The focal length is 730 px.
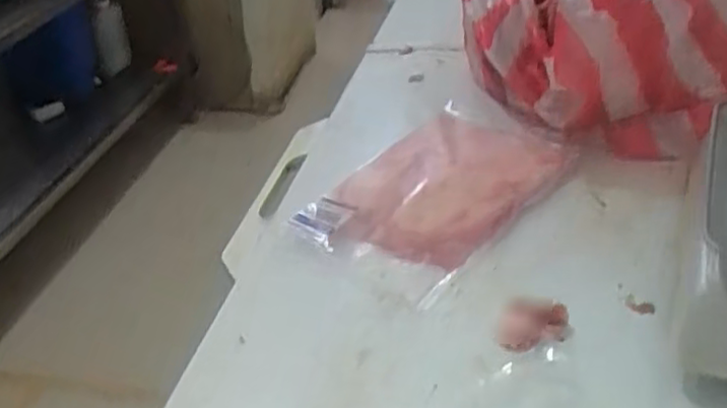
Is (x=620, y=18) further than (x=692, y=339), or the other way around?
(x=620, y=18)

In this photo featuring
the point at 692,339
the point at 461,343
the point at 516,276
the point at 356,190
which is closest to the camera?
the point at 692,339

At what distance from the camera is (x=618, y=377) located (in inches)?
20.25

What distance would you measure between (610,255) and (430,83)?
443 mm

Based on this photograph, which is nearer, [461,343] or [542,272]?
[461,343]

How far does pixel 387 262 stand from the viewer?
63.6 cm

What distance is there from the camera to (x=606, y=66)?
708 millimetres

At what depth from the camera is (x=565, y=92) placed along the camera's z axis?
0.727 meters

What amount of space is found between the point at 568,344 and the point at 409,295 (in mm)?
131

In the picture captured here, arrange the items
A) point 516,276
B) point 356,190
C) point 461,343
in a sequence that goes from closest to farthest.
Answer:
point 461,343 < point 516,276 < point 356,190

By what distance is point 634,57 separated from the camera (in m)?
0.686

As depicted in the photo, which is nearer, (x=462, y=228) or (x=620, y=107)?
(x=462, y=228)

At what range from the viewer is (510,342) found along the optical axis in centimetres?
54.1

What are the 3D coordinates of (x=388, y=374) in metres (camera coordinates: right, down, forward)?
(0.018, 0.125, 0.536)

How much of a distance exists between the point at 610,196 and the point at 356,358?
0.307 m

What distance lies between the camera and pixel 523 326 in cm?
55.1

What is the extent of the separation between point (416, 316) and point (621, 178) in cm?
27.3

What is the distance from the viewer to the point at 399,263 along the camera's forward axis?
63.4 cm

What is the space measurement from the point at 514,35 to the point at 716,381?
0.387m

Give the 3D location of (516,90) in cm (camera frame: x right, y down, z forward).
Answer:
(17.8, -13.2, 85.1)

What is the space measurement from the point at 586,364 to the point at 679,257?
13.8 cm

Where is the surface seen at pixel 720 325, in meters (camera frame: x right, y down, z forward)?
(0.235, 0.080, 0.479)

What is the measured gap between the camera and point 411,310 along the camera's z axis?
0.592 meters
